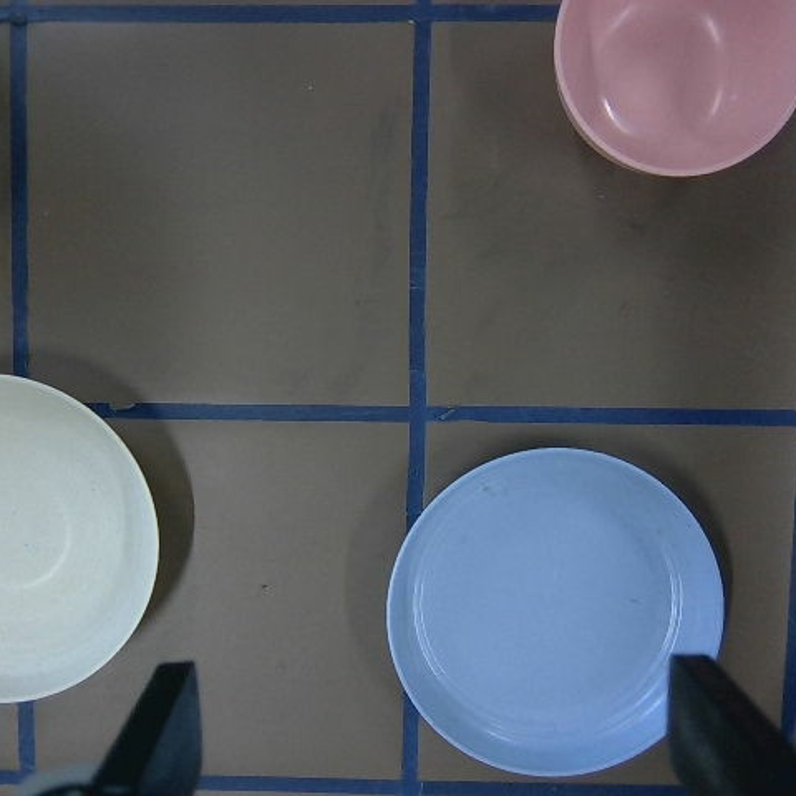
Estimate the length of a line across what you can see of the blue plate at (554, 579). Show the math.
Physical size ≈ 20.2 cm
Opposite edges: (461, 749), (642, 471)
Size in pixels = √((642 − 461)² + (749 − 471)²) = 332 px
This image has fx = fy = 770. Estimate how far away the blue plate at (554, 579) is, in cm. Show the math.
Distance from the camera = focal length × physical size / size in pixels = 770 × 20.2 / 332 = 46.8 cm
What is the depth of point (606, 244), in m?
0.468
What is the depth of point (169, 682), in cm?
13.7
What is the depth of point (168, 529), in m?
0.487
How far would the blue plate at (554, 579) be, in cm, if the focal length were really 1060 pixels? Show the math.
Distance from the camera = focal length × physical size / size in pixels = 1060 × 20.2 / 332 = 64.5 cm
